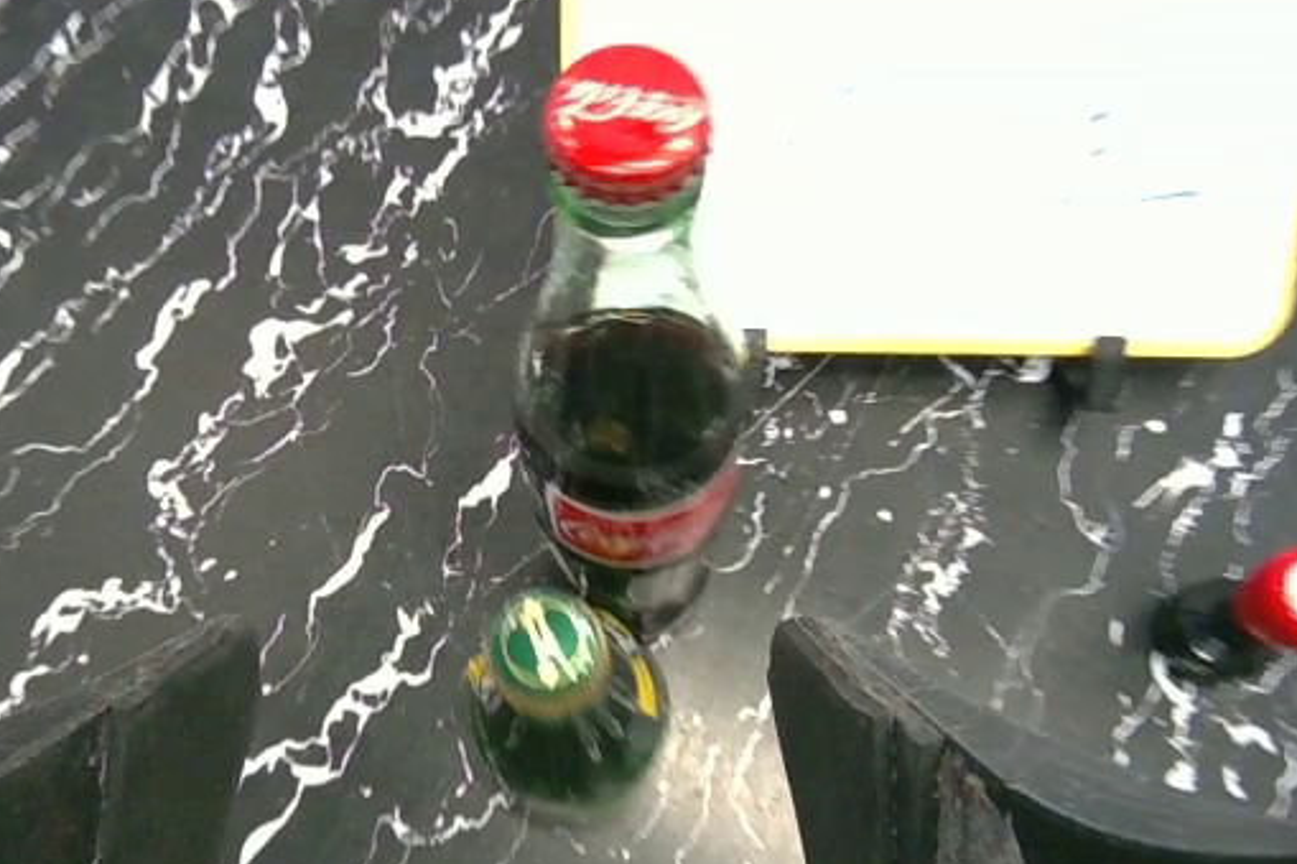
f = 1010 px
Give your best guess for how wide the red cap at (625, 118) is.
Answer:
2.5 centimeters
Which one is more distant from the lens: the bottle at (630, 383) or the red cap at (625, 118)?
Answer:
the bottle
